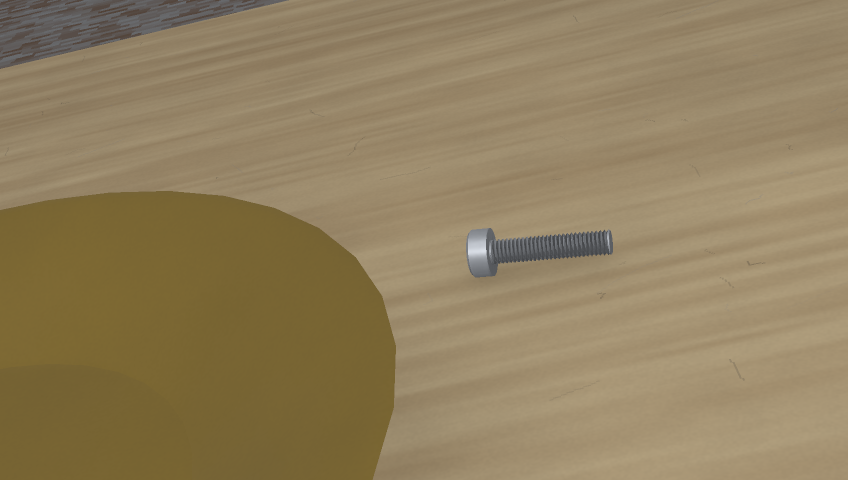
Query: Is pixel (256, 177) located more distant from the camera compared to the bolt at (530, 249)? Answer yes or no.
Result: yes
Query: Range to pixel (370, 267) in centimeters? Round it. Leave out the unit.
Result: 26
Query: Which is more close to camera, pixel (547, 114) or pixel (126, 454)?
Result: pixel (126, 454)
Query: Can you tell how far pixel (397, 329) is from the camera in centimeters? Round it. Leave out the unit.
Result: 24
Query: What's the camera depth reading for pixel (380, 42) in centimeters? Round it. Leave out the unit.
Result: 37
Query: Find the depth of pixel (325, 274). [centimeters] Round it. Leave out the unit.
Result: 22
